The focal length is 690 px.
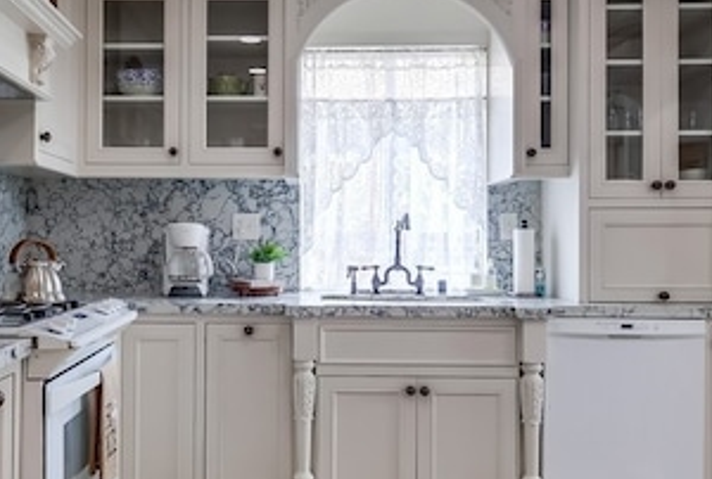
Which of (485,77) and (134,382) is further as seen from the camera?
(485,77)

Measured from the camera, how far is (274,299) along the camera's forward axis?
2.70 metres

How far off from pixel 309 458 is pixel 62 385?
1.15m

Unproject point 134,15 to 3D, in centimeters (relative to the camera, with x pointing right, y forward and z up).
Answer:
(-94, 285, 94)

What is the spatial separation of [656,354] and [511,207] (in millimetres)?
940

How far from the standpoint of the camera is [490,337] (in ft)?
8.39

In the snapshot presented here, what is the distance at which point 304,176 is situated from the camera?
3.26 metres

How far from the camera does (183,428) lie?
2.52 metres

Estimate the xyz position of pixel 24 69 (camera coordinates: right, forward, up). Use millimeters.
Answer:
(-1012, 2018, 515)

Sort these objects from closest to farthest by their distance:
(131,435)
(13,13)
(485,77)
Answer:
(13,13) → (131,435) → (485,77)

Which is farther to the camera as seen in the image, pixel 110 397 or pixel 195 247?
pixel 195 247

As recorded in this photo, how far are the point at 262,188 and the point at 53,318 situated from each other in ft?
5.01

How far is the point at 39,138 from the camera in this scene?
7.53ft

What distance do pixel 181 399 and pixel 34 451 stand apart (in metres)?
1.04

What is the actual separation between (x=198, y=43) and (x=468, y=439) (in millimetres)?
1906

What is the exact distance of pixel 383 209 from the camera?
10.8 feet

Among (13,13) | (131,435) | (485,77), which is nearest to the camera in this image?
(13,13)

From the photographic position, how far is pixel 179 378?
252cm

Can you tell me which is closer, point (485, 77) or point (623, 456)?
point (623, 456)

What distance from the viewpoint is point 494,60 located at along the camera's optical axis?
3.13m

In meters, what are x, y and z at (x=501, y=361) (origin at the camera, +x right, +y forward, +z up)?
(0.52, 2.56, -0.45)

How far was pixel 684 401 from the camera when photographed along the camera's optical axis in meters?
2.63

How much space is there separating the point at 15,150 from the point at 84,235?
0.80 m
